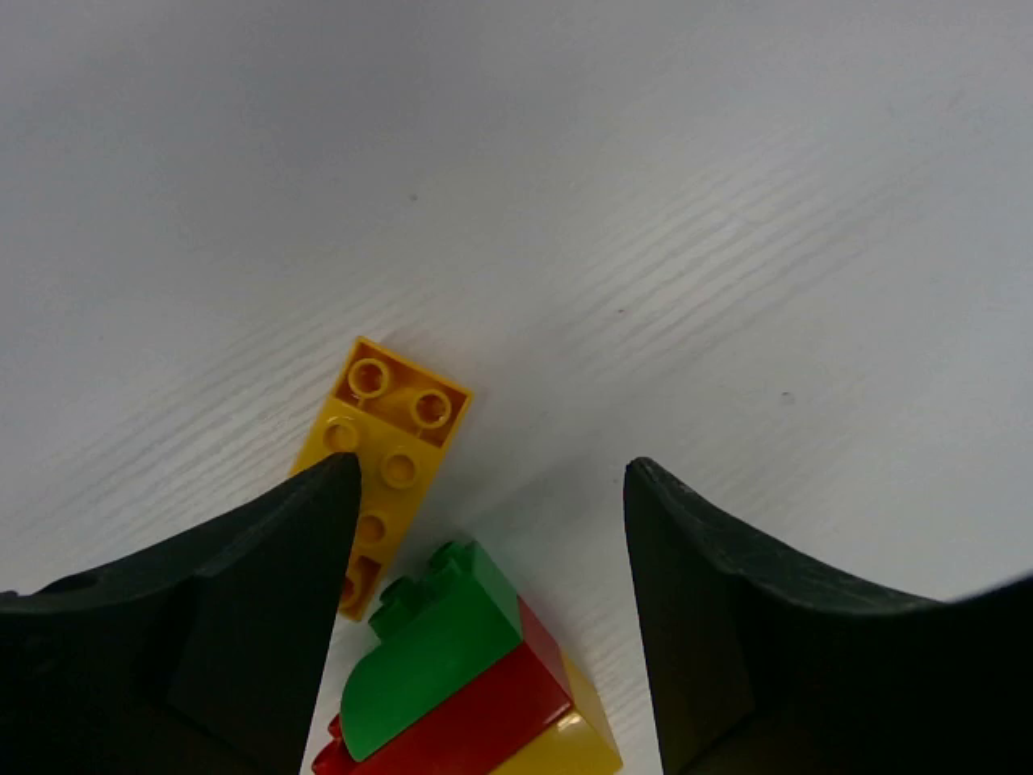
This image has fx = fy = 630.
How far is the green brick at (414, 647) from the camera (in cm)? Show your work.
True size ≈ 2.5 cm
Endpoints: (381, 603), (449, 694)
Size in the image = sqrt((449 - 381)^2 + (694 - 603)^2) = 114 px
Depth = focal length * true size / size in the image = 630 * 2.5 / 114 = 13.8 cm
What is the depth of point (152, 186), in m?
0.16
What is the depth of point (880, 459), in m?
0.17
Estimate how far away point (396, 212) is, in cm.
16.5
